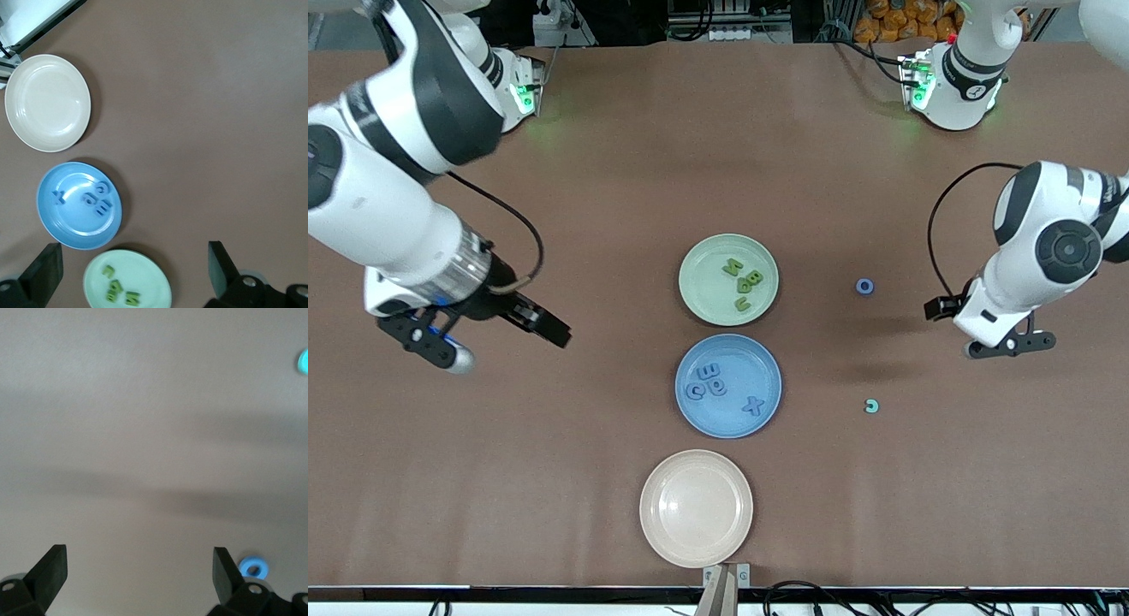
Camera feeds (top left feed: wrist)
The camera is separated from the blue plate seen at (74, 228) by 56.1 cm.
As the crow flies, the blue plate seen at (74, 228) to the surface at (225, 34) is 50.6 cm.
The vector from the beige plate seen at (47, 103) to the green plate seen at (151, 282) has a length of 45.0 cm.
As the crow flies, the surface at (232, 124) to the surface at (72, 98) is 32.4 cm.
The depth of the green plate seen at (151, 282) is 54.5 cm.
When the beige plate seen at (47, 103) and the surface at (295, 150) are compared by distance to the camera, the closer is the surface at (295, 150).
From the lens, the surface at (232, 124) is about 46.5 cm away.
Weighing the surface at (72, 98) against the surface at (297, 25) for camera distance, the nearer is the surface at (297, 25).
